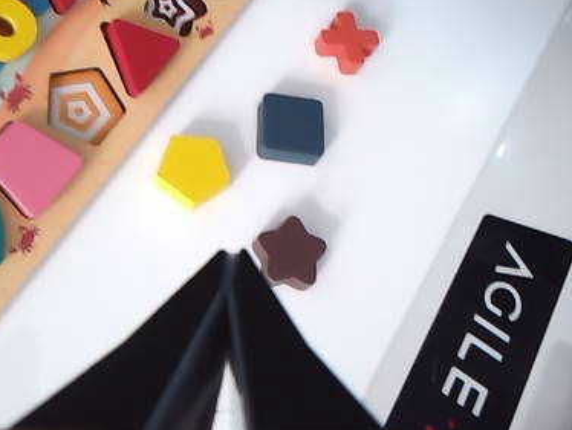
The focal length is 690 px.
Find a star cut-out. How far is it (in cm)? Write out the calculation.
Position in the image: (288, 250)
Endpoints: (267, 232), (315, 279)
Span in pixels = sqrt((315 - 267)**2 + (279 - 232)**2) = 67 px
Actual span ~ 3.7 cm
Depth = focal length * actual span / span in pixels = 690 * 3.7 / 67 = 38.1 cm
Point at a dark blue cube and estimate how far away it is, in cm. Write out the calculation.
Position in the image: (291, 120)
Endpoints: (259, 126), (323, 131)
Span in pixels = sqrt((323 - 259)**2 + (131 - 126)**2) = 64 px
Actual span ~ 4.0 cm
Depth = focal length * actual span / span in pixels = 690 * 4.0 / 64 = 43.1 cm
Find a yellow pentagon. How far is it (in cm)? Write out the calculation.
Position in the image: (191, 173)
Endpoints: (164, 157), (229, 184)
Span in pixels = sqrt((229 - 164)**2 + (184 - 157)**2) = 70 px
Actual span ~ 3.9 cm
Depth = focal length * actual span / span in pixels = 690 * 3.9 / 70 = 38.4 cm
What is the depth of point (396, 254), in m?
0.425
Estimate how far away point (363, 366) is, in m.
0.393
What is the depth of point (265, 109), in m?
0.413
